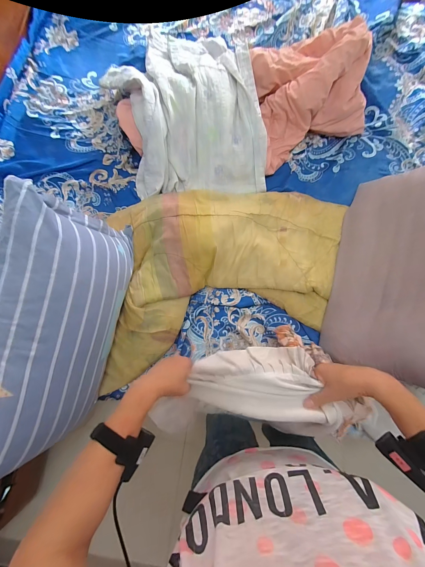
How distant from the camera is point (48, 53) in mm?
1056

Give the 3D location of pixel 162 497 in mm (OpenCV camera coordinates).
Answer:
(-241, 1031, 1159)

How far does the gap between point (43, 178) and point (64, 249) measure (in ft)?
1.990

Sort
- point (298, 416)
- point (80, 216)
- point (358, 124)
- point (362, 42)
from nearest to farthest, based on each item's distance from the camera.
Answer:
point (298, 416) < point (80, 216) < point (362, 42) < point (358, 124)

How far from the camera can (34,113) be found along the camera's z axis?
100.4 centimetres

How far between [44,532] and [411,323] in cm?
76.3

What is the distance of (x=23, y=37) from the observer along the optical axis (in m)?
1.034

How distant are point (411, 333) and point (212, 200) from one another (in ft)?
2.279

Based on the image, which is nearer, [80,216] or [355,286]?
[80,216]

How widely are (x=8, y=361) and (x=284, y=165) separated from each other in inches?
41.37

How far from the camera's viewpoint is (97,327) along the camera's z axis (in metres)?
0.648

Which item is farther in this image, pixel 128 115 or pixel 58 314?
pixel 128 115

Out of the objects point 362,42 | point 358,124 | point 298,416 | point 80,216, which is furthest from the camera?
point 358,124

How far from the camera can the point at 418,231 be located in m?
0.686

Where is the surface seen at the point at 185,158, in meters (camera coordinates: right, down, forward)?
(-0.099, -0.451, 0.870)

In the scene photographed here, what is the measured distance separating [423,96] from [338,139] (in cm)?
38.0

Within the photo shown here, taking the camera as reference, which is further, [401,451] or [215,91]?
[215,91]

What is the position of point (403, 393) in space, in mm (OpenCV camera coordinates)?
(281, 161, 353)

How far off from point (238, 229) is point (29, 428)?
2.532ft

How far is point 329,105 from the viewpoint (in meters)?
0.882

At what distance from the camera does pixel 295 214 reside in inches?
33.94

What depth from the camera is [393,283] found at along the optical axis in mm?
693

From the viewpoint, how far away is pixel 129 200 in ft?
3.087
